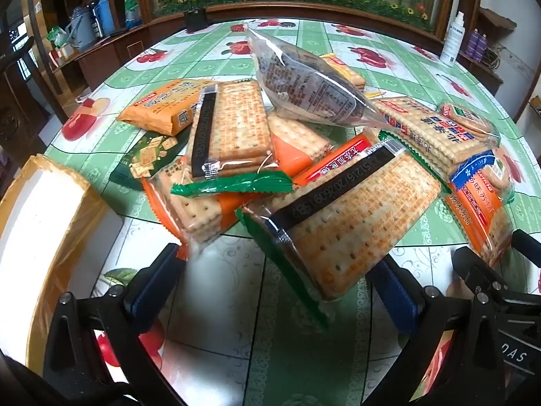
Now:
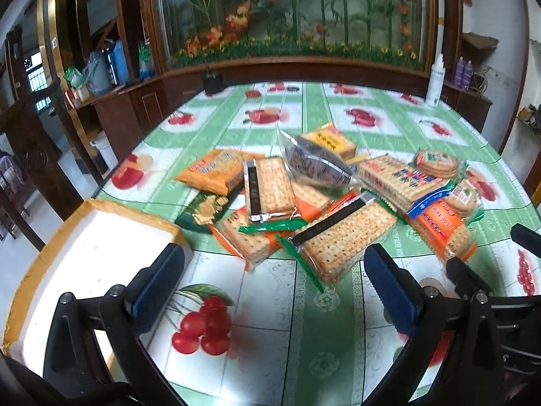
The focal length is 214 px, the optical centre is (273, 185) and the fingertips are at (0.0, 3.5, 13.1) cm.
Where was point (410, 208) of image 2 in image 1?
[454, 173]
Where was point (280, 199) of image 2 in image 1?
[244, 137]
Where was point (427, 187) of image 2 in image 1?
[471, 145]
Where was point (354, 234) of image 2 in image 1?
[384, 210]
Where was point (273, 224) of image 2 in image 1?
[229, 181]
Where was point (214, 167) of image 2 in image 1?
[164, 98]
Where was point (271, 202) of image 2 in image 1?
[228, 142]
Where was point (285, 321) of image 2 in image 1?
[242, 343]
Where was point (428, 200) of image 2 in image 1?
[474, 165]
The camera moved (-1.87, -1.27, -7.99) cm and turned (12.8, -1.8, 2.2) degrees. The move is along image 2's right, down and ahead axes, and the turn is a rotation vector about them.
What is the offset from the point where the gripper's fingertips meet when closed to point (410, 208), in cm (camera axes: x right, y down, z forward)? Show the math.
In image 1: (454, 173)
Lens distortion: too large to triangulate
Depth ≈ 16.7 cm
Right of the camera ≈ 12.7 cm
Down from the camera ≈ 2.1 cm
From the fingertips = (right, down, depth) − fingertips = (12.7, 2.1, 16.7) − (0.0, 3.5, 13.1) = (12.7, -1.4, 3.6) cm
Between the fingers? no
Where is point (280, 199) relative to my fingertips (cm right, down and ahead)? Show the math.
In image 1: (244, 137)
Lens distortion: small
Without the rotation = (244, 137) rotated by (-12.8, 1.8, -2.2) degrees = (251, 187)
Shift in x = 251 − 280 = -29 px
Pixels from centre = 251 − 273 = -22 px
Depth = (focal length × move right − pixels from centre × move ahead) ÷ shift = (214 × (-1.87) − (-22) × (-7.99)) ÷ (-29) = (-400.18 − 175.78) ÷ (-29) = -575.96 ÷ (-29) = 19.9 cm
Right of the camera = (x − centre x) × depth ÷ focal length = (280 − 273) × 19.9 ÷ 214 = 0.7 cm
Down from the camera = (y − centre y) × depth ÷ focal length = (199 − 185) × 19.9 ÷ 214 = 1.3 cm
From the fingertips = (right, down, depth) − fingertips = (0.7, 1.3, 19.9) − (0.0, 3.5, 13.1) = (0.7, -2.2, 6.8) cm
Between the fingers? no
